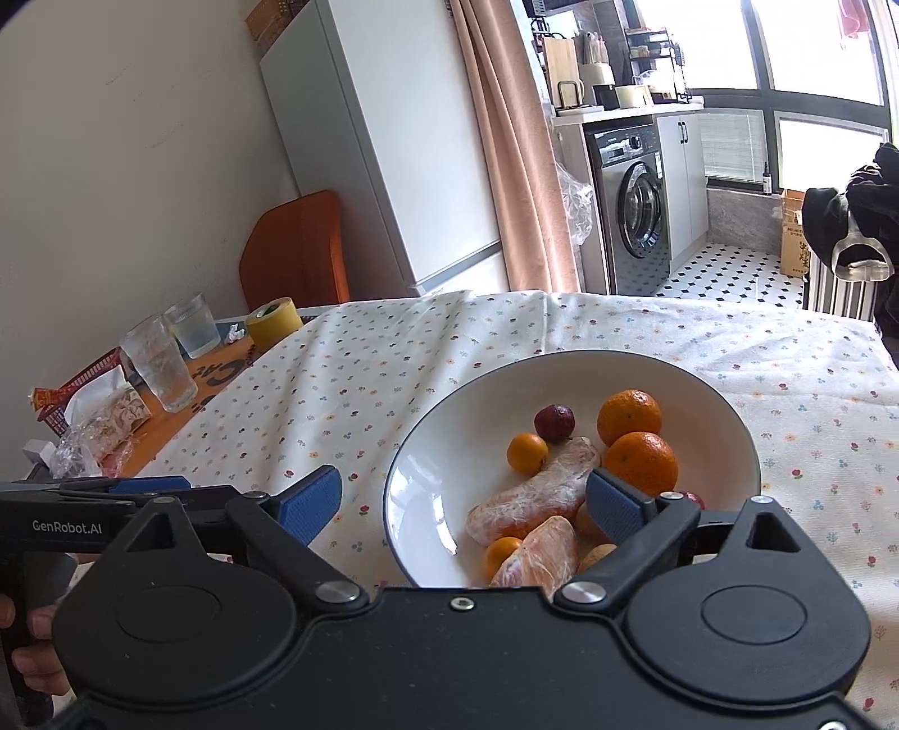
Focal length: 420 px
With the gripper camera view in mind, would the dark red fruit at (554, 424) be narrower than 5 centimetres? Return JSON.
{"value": true}
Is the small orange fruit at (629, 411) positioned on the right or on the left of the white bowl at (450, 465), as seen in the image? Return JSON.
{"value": "right"}
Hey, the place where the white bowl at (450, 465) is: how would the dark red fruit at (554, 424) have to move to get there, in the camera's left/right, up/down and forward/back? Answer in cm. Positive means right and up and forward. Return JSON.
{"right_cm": -6.6, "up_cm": -2.6, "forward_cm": 0.3}
